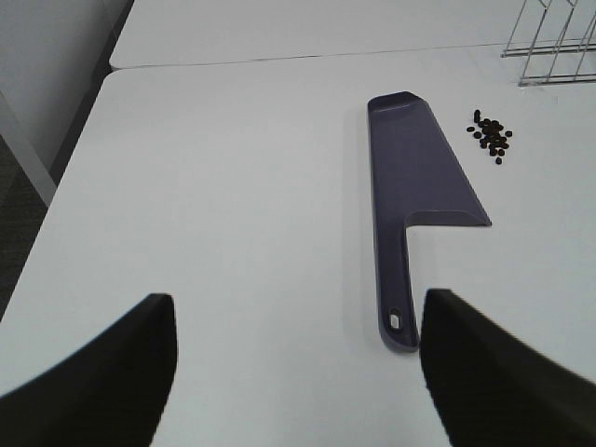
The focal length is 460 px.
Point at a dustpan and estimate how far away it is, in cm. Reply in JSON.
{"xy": [410, 178], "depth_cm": 47.0}
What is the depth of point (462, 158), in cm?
49.2
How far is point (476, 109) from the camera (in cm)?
54.4
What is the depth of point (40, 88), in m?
0.600
